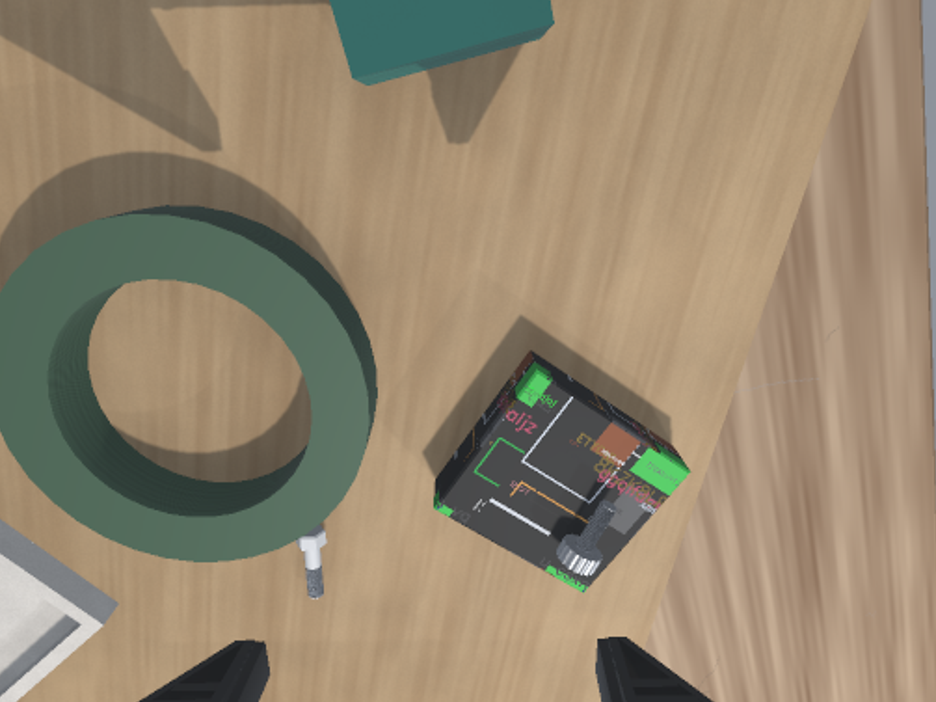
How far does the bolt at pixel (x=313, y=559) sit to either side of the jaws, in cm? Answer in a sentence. Taken left-right from the claw, the bolt at pixel (x=313, y=559) is located 5.5 cm left.
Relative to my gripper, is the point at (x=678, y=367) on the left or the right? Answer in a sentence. To center on the point at (x=678, y=367), the arm must translate right.
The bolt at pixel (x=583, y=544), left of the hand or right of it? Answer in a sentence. The bolt at pixel (x=583, y=544) lies to the gripper's right.
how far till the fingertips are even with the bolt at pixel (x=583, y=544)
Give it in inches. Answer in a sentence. Looking down the gripper's axis, the fingertips are behind the bolt at pixel (x=583, y=544) by 3.9 in.
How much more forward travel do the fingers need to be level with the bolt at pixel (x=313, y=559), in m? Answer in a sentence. Depth-wise, along the approach, the bolt at pixel (x=313, y=559) lies in front of the fingers by 0.121 m.
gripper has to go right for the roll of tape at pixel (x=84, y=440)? Nope
